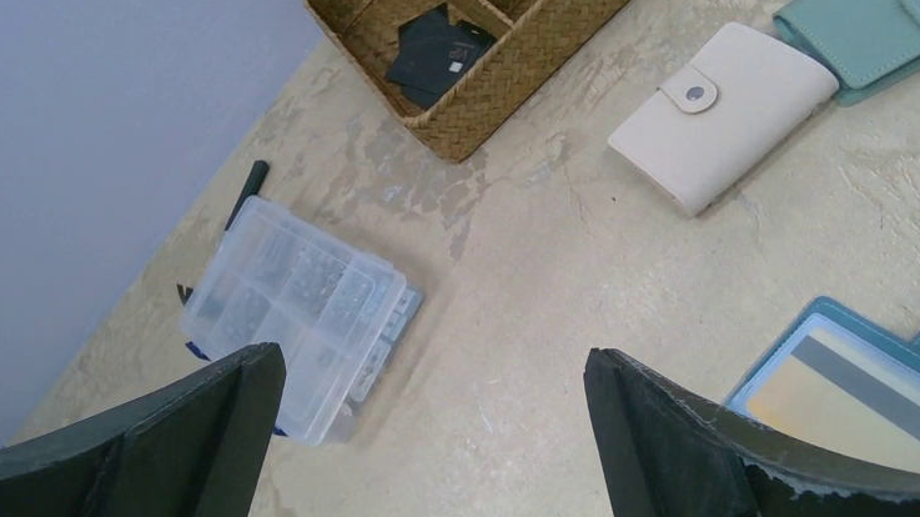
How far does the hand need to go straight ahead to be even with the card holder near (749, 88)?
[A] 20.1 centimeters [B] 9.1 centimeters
A
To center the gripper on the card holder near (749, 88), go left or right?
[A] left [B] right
B
